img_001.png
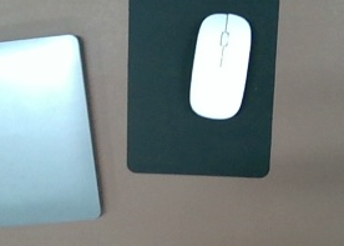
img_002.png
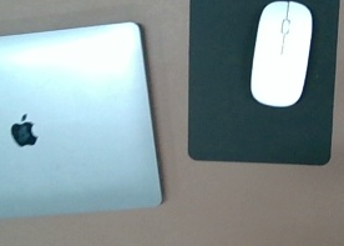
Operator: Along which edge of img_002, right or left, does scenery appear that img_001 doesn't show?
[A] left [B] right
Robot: A
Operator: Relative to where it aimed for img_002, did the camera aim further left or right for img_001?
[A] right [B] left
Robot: A
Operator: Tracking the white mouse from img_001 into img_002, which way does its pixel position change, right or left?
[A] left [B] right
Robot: B
